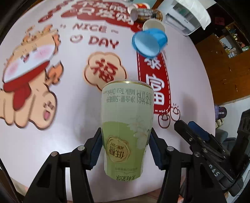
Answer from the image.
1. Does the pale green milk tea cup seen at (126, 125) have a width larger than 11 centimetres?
No
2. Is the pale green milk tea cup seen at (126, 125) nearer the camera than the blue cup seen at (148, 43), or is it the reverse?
The pale green milk tea cup
